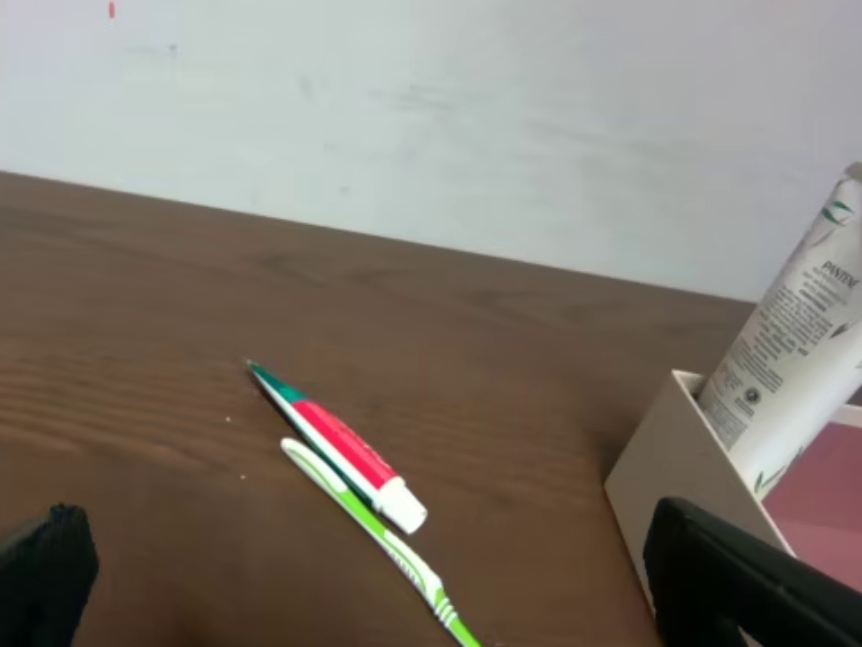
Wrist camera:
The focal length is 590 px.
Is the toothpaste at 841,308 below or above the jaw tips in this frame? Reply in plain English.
The toothpaste at 841,308 appears above the jaw tips in the frame.
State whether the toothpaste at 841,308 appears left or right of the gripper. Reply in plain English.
The toothpaste at 841,308 lies to the gripper's right.
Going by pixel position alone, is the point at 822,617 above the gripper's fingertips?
No.
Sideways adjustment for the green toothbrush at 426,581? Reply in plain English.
The sideways correction needed to align the end effector with the green toothbrush at 426,581 is 33 millimeters right.
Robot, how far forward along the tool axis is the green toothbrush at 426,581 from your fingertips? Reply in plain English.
Only counting the approach direction, the green toothbrush at 426,581 is forward of the fingertip plane by 122 millimeters.
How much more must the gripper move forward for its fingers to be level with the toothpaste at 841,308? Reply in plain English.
Looking down the gripper's axis, the fingertips are behind the toothpaste at 841,308 by 155 millimeters.
